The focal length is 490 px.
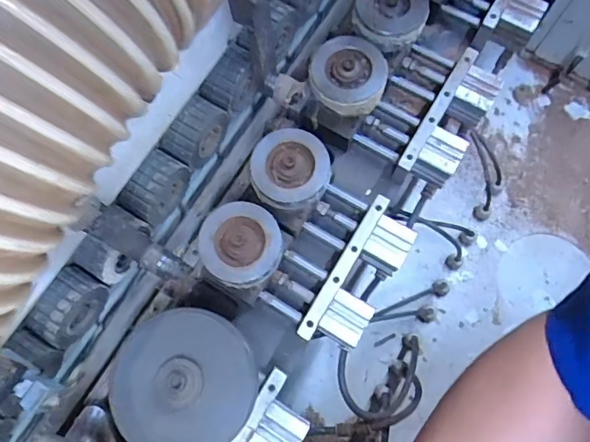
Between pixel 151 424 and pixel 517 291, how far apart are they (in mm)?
505

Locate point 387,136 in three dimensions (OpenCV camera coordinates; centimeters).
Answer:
(10.5, -9.6, 55.7)

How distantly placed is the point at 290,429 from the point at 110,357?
18.6 centimetres

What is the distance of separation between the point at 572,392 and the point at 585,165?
1.757 feet

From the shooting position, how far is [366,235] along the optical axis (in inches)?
19.80

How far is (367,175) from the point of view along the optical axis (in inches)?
22.45

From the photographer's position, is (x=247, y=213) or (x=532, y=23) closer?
(x=247, y=213)

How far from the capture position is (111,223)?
0.340 metres

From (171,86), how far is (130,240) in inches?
4.84

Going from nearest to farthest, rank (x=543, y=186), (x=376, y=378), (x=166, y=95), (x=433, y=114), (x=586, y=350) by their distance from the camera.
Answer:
(x=586, y=350)
(x=166, y=95)
(x=433, y=114)
(x=376, y=378)
(x=543, y=186)

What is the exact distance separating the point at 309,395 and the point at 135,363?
0.299 meters

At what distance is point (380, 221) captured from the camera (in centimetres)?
50.3

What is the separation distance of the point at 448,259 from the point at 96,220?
0.511m

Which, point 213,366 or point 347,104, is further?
point 347,104

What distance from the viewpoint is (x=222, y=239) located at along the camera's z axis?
1.456ft

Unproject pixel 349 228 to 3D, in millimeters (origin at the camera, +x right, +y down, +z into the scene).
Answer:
(58, 7, 522)

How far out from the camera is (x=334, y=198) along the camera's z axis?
0.534 m

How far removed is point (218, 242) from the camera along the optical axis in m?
0.444

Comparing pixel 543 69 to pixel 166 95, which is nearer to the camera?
pixel 166 95

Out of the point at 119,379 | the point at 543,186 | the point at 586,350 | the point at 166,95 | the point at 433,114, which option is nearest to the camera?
the point at 586,350

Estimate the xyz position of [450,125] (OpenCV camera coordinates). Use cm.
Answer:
(19.6, -12.0, 61.9)

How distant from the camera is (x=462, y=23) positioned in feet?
2.031

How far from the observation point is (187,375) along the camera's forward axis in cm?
39.8
